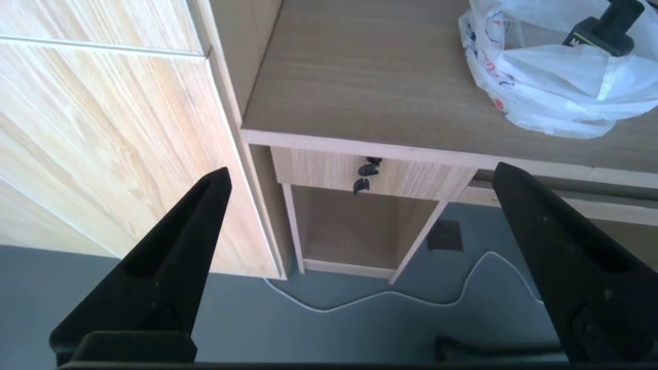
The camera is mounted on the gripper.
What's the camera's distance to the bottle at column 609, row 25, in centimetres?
37 centimetres
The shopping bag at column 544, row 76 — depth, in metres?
0.38 metres
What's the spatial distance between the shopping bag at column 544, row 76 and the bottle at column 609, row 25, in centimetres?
8 centimetres
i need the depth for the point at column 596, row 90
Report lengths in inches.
14 inches
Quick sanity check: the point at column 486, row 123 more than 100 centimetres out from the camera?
No
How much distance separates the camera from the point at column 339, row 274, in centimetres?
102 centimetres
